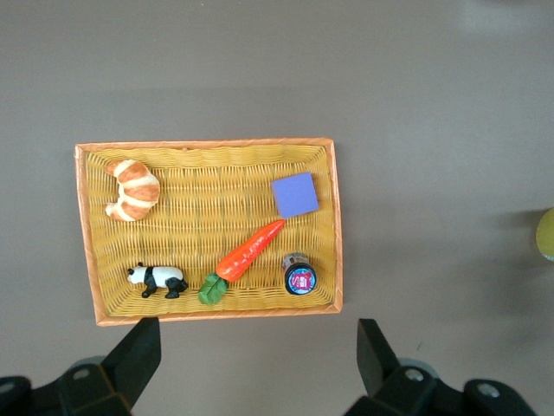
Out of the point at (375,367) and the point at (317,100), which is closer in?
The point at (375,367) is closest.
dist the point at (317,100) to the point at (414,34) (centimeters)?
It comes to 20.7 cm.
How far from the camera would you say the point at (451,42) is (centimeters)?
Depth: 58.7 cm.
Give the depth of the point at (414,34) relative to the camera. I need it in centimeters.
I'd say 58.0 cm.
